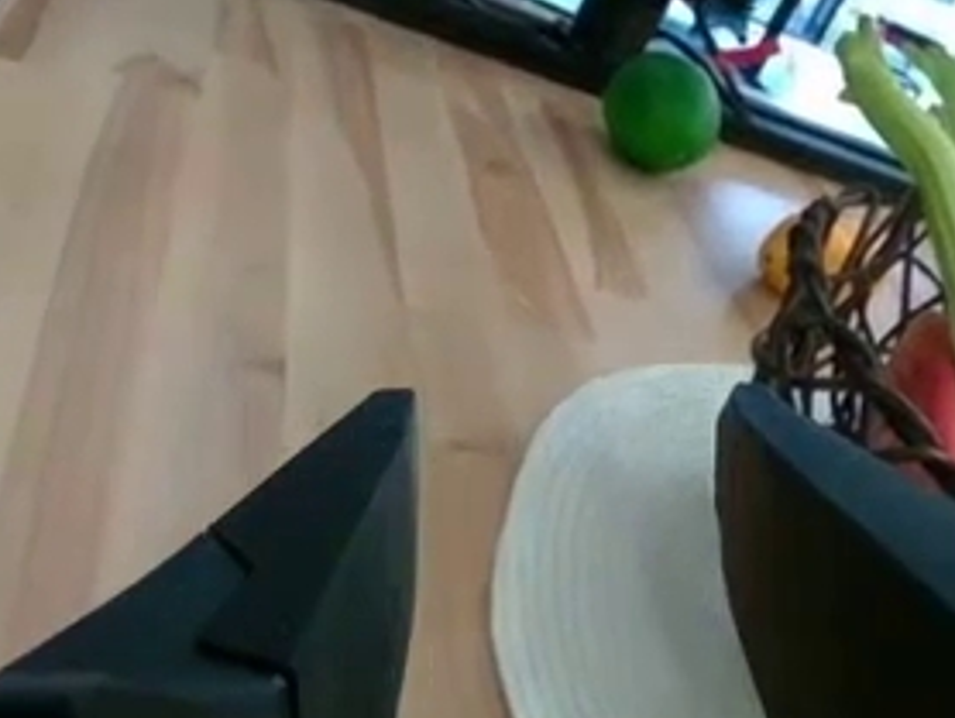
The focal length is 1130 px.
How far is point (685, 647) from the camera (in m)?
0.337
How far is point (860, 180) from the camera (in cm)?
84.6
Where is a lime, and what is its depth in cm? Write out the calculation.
Position in the image: (664, 97)
Edge pixels: (609, 137), (713, 85)
Apparent span = √((713 − 609)² + (137 − 85)²) = 116 px
Physical span ≈ 7.0 cm
Distance = focal length × physical span ÷ apparent span = 1130 × 7.0 ÷ 116 = 68.2 cm
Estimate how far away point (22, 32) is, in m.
0.507
